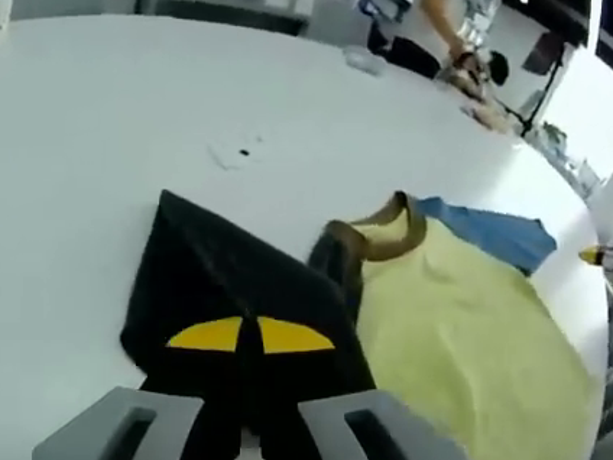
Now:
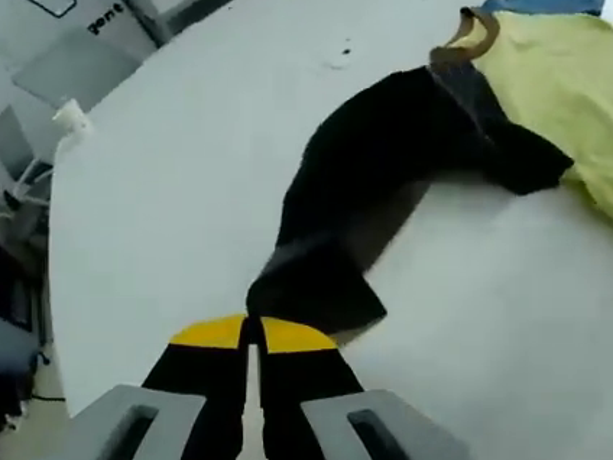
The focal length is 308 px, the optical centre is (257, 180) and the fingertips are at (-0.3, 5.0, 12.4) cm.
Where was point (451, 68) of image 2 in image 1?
[334, 257]
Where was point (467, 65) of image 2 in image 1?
[356, 263]
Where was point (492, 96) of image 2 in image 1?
[355, 312]
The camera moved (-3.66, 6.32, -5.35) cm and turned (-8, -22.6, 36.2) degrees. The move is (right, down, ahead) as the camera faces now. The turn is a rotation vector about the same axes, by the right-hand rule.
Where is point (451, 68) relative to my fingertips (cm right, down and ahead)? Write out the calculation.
Match in image 1: (334, 257)
Lens distortion: too large to triangulate
Depth by eye ≈ 21.9 cm
Right of the camera ≈ 17.2 cm
Down from the camera ≈ -9.9 cm
Offset = (right, down, depth) - fingertips = (17.2, -9.9, 21.9) - (-0.3, 5.0, 12.4) = (17.5, -14.9, 9.5) cm
Between the fingers? no
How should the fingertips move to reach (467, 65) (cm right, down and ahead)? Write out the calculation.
Match in image 1: (356, 263)
Lens distortion: too large to triangulate
Depth by eye ≈ 21.6 cm
Right of the camera ≈ 19.0 cm
Down from the camera ≈ -10.4 cm
Offset = (right, down, depth) - fingertips = (19.0, -10.4, 21.6) - (-0.3, 5.0, 12.4) = (19.3, -15.4, 9.2) cm
Between the fingers? no
